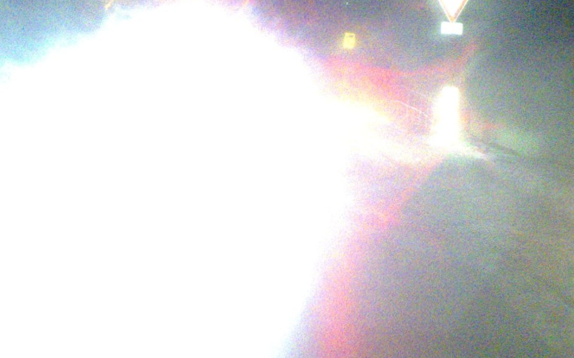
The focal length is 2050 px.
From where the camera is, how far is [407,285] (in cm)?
1553

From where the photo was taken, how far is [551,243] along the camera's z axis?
1850 cm

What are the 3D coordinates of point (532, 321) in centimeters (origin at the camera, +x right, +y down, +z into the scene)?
(161, 93, 1347)

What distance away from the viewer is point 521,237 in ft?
63.2

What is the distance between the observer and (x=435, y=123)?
4026cm

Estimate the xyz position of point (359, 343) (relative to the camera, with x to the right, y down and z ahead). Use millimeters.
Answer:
(431, 975, 12251)

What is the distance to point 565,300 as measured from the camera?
14236 mm

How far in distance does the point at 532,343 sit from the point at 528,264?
4143 mm

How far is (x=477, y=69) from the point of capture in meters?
40.3

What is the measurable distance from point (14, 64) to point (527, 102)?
10.1 m

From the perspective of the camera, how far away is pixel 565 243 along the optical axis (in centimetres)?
1861

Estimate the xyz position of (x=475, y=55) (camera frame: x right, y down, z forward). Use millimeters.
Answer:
(3709, -2414, 40246)

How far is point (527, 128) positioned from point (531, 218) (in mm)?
18769

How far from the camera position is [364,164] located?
83.0 feet

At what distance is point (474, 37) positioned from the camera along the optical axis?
40.2m
